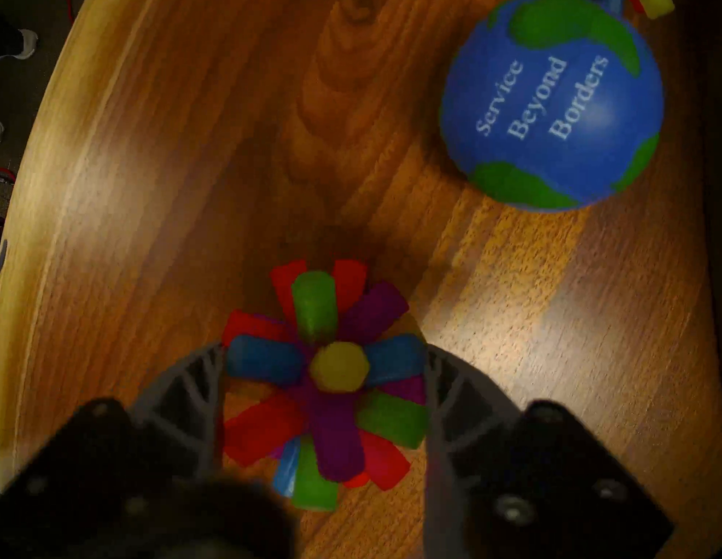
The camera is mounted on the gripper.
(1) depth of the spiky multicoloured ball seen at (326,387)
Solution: Roughly 3.5 inches.
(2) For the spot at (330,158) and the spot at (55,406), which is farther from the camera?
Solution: The spot at (55,406), by depth.
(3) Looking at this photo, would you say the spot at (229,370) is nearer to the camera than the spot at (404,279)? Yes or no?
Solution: yes
